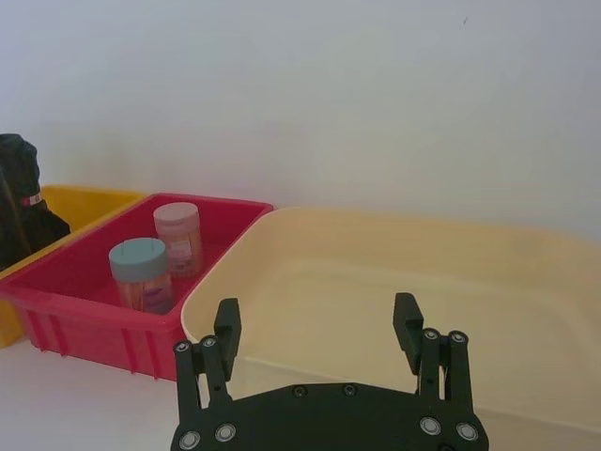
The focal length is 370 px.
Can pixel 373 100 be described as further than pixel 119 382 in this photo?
Yes

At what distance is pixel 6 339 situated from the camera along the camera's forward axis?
34.2 cm

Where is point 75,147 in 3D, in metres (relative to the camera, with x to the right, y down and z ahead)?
(-0.331, -0.114, 0.535)

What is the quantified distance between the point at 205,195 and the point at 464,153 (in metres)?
0.329

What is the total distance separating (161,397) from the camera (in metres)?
0.298

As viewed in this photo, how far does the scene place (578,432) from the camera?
0.171 metres

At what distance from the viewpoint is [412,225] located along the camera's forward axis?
410 mm

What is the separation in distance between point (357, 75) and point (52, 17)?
39.5cm

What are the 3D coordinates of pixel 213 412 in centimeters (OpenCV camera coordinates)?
(-2.6, 5.4, 10.6)

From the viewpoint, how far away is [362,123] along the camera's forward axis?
0.399 m

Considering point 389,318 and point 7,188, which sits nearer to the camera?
point 389,318

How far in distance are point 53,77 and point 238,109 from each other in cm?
27.6

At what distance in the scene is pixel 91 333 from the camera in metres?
0.304

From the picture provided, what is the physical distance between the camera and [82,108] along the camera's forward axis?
0.504 metres

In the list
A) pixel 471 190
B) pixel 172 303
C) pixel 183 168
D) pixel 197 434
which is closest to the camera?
pixel 197 434

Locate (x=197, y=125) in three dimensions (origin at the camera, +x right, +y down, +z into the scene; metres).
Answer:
(-0.132, -0.127, 0.467)

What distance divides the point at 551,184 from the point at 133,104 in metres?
0.503

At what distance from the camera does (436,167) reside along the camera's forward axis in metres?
0.398

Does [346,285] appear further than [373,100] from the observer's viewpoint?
Yes

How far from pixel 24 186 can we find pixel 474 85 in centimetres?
50.5

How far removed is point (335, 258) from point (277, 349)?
146 mm

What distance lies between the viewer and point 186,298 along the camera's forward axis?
0.292 metres

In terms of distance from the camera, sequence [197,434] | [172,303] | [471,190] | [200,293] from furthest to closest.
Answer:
1. [471,190]
2. [172,303]
3. [200,293]
4. [197,434]
